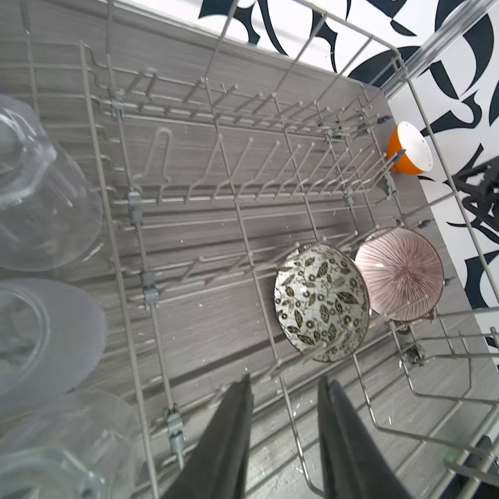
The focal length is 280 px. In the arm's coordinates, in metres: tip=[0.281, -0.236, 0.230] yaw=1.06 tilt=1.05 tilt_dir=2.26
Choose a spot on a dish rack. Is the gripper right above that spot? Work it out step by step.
Dish rack: at (244, 198)
Going straight down, the gripper lands at: (157, 394)
Error right in the image ≈ 0.069 m
Error up in the image ≈ 0.222 m
Image right, in the arm's axes = (cos(yaw), sin(yaw)) = (cos(1.06), sin(1.06)) = (0.489, 0.872)
Image up, in the arm's axes = (-sin(yaw), cos(yaw)) = (-0.872, 0.489)
Move = error right · image right + error up · image up = 0.069 · (0.489, 0.872) + 0.222 · (-0.872, 0.489) = (-0.160, 0.169) m
New position = tip + move = (0.281, -0.236) + (-0.160, 0.169) = (0.121, -0.067) m
Distance to move = √((-0.160)² + 0.169²) = 0.233 m
Lined up (within 0.02 m)? 0.233 ≥ 0.02, so no
